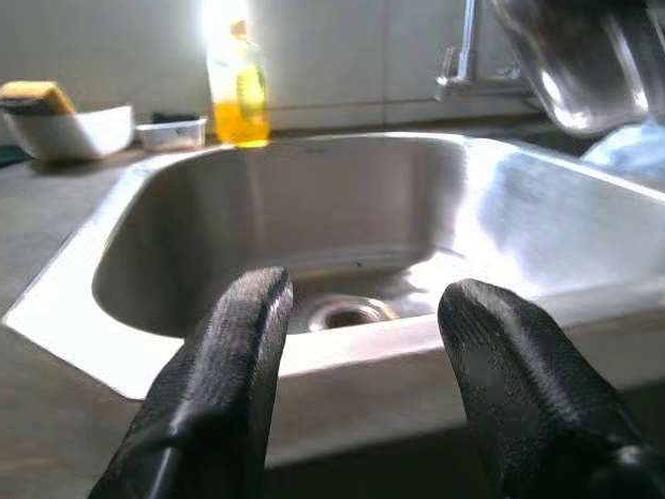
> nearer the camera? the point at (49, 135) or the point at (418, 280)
The point at (49, 135) is nearer.
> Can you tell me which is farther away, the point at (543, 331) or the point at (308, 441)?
The farther one is the point at (308, 441).
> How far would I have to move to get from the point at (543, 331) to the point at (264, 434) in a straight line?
About 0.050 meters, straight-line.
